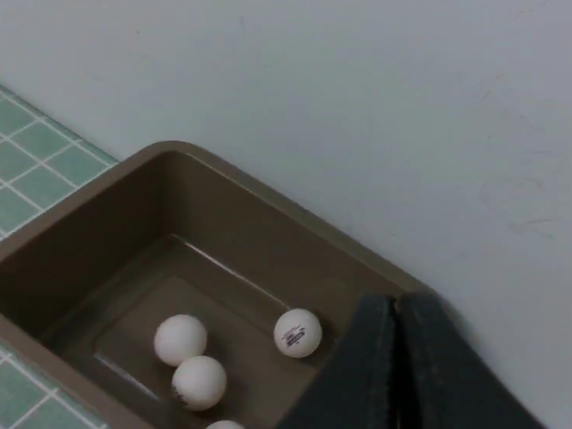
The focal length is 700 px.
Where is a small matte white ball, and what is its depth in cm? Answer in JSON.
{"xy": [180, 335], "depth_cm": 54.9}
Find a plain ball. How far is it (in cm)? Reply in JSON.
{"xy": [201, 376], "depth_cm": 52.9}
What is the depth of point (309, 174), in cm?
59.1
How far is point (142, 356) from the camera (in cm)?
57.0
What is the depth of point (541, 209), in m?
0.491
